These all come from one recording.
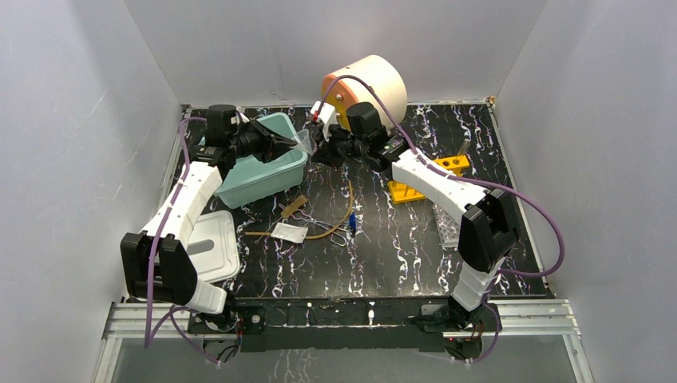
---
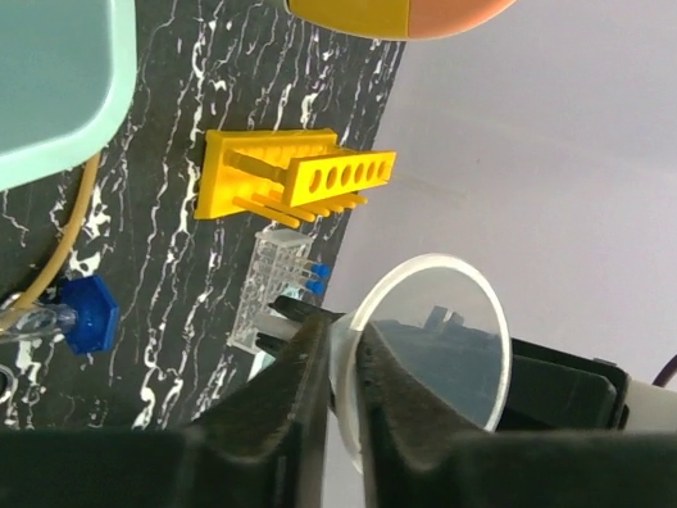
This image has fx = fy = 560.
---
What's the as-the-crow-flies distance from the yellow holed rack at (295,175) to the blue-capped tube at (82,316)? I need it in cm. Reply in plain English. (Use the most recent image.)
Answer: The direct distance between the yellow holed rack at (295,175) and the blue-capped tube at (82,316) works out to 18.7 cm.
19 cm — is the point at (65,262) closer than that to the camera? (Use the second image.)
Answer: no
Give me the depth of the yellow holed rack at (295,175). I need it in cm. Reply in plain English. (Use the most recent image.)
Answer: The depth of the yellow holed rack at (295,175) is 44.7 cm.
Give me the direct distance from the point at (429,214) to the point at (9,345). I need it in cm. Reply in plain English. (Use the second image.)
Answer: The point at (429,214) and the point at (9,345) are 60.0 cm apart.
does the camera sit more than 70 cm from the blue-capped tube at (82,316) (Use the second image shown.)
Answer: no
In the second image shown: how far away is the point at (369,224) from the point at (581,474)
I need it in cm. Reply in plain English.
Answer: The distance of the point at (581,474) from the point at (369,224) is about 83.7 cm.
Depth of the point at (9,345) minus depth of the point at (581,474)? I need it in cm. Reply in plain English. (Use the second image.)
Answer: The camera's distance to the point at (9,345) is greater than its distance to the point at (581,474) by 33.3 cm.
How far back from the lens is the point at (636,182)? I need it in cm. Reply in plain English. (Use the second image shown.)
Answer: The point at (636,182) is at a depth of 73.7 cm.
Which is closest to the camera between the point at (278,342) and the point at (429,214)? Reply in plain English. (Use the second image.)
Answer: Comparing the point at (278,342) and the point at (429,214), the smaller distance from the camera belongs to the point at (278,342).
